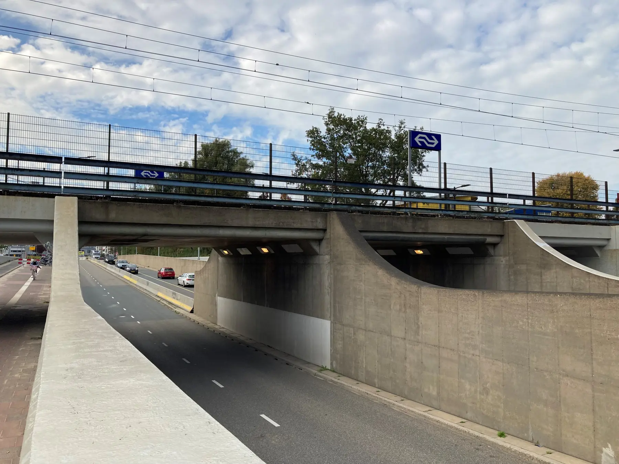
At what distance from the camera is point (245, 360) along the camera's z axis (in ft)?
58.8

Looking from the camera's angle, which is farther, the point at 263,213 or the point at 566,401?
the point at 263,213

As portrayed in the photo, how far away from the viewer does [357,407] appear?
11961 millimetres

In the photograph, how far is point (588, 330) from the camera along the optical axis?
8.26m

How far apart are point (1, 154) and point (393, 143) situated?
26.9m

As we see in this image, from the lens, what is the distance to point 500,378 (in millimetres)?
9867

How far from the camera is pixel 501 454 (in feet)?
28.8

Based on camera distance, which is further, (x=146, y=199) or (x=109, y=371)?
(x=146, y=199)

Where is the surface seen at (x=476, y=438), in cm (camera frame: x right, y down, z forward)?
(360, 446, 955)

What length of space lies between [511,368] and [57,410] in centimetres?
922

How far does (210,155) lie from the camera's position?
16234mm

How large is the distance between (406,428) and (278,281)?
10643 mm

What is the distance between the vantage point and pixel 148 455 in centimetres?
239

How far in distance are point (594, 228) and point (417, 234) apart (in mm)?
10076

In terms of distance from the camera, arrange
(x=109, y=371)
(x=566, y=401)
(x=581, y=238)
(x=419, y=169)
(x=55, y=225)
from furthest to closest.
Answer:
1. (x=419, y=169)
2. (x=581, y=238)
3. (x=55, y=225)
4. (x=566, y=401)
5. (x=109, y=371)

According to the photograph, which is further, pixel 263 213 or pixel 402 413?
pixel 263 213

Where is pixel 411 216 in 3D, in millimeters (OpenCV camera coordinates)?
(4092, -628, 17797)

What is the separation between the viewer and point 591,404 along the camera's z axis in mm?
8102

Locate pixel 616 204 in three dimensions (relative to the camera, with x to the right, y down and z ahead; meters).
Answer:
(15.36, -1.39, 22.19)

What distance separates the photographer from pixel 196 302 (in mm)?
31938

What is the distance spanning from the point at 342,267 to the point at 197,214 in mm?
5257

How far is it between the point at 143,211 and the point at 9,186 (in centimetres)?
360

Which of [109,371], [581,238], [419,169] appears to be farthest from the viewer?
[419,169]
